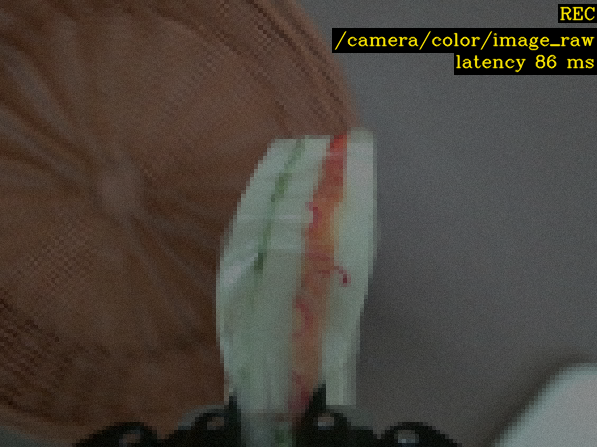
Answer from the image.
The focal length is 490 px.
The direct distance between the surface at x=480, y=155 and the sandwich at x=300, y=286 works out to 21 cm.
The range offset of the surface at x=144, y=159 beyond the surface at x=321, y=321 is 17 cm.
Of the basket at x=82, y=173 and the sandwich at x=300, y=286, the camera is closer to the sandwich.
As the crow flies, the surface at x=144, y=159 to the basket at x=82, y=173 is 4 cm.
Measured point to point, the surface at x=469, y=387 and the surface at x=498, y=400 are 2 cm apart.
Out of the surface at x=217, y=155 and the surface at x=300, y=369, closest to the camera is the surface at x=300, y=369.
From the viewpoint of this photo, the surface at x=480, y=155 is 30 cm away.
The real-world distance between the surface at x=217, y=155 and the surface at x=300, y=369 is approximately 20 cm.
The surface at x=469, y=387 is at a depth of 32 cm.
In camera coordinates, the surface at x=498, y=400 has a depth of 32 cm.
